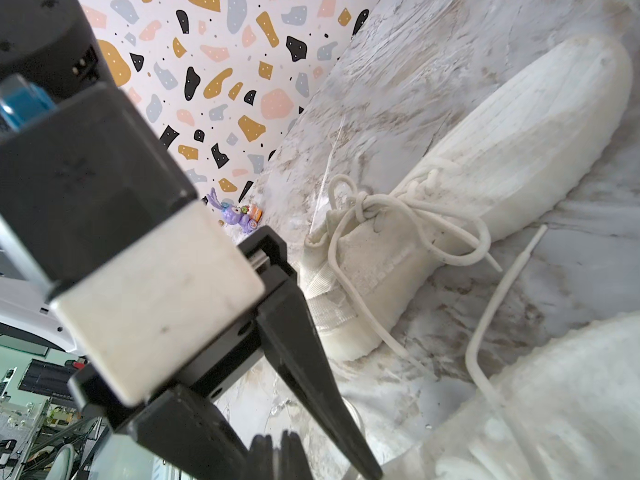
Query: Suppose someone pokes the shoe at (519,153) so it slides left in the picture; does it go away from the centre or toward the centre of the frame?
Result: toward the centre
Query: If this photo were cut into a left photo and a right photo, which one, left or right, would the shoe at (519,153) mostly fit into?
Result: right
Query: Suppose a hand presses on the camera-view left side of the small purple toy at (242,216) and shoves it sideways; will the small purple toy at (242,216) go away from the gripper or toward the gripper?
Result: toward the gripper
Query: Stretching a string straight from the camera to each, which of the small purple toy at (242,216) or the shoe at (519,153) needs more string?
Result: the small purple toy
